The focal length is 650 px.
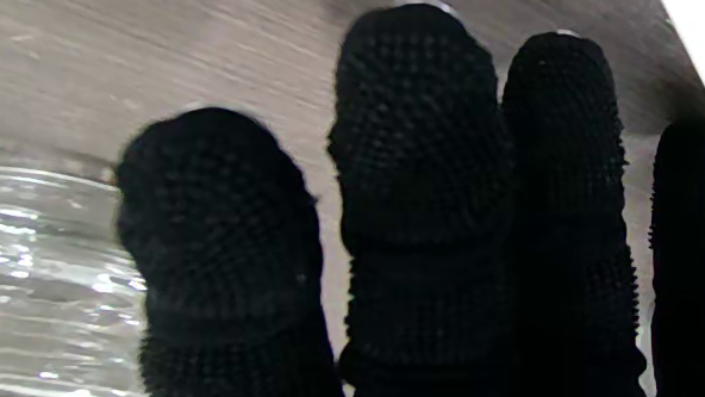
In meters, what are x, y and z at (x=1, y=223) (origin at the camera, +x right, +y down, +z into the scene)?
(-0.069, 0.005, 0.156)

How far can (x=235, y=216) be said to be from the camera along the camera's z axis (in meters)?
0.067

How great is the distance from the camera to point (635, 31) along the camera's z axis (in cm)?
10.3

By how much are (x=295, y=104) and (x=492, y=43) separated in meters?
0.041

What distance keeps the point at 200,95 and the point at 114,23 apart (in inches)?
0.81

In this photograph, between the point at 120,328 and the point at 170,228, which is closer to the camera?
the point at 170,228

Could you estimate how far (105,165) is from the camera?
158 millimetres

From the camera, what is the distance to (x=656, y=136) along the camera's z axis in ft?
0.396

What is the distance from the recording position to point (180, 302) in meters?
0.071

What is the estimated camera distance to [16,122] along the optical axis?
0.473 ft

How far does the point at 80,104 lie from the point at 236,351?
0.266 feet

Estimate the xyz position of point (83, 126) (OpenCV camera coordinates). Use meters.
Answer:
(-0.050, -0.014, 0.144)

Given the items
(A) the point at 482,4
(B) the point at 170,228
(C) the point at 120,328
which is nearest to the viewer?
(B) the point at 170,228

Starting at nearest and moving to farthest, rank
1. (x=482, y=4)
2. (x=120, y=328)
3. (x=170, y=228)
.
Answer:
(x=170, y=228)
(x=482, y=4)
(x=120, y=328)

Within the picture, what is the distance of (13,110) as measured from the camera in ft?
0.463

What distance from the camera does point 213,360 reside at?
2.95 inches

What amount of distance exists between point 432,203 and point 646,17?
6.1cm

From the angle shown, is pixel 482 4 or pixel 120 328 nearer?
pixel 482 4

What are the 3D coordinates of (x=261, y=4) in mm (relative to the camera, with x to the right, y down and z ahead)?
(-14, -31, 109)

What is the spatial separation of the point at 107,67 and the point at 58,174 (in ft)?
0.137

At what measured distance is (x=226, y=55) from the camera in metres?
0.121
